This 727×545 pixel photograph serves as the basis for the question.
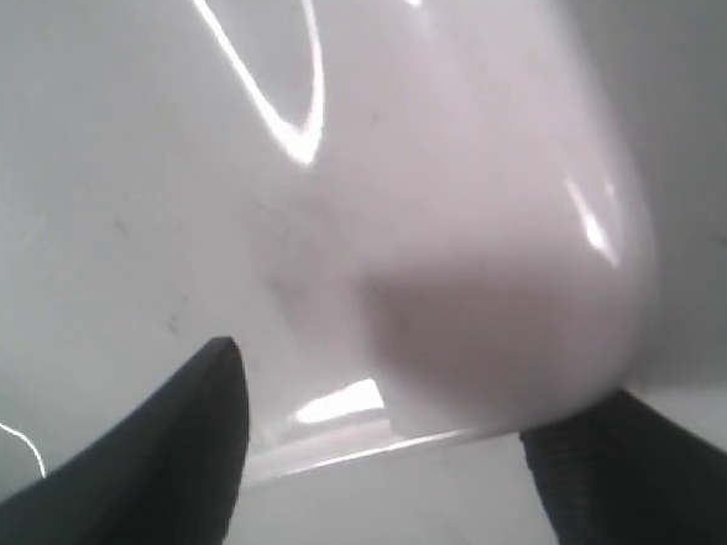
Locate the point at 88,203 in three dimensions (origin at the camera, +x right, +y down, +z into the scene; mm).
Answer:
(-67, -17, 150)

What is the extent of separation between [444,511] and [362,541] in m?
0.035

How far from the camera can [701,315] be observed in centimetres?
11.4

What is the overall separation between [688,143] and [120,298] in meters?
0.138

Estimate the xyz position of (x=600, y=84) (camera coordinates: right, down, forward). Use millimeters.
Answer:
(38, -30, 98)

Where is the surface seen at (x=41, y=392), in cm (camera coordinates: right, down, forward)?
(-10.5, 3.9, 20.4)

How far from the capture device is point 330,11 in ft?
0.348

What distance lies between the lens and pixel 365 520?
182 mm

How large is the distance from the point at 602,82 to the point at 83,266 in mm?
133

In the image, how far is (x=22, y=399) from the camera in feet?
0.688

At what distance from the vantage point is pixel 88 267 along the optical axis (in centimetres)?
16.3

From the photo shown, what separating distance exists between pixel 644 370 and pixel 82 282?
5.53 inches

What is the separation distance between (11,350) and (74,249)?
5.8 cm

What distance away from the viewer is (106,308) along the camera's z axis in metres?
0.170

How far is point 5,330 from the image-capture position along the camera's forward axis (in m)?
0.190

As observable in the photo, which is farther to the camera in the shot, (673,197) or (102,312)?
(102,312)

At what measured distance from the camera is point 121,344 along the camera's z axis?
0.176 m

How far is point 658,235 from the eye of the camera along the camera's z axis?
0.108m

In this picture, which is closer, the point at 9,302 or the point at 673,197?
the point at 673,197
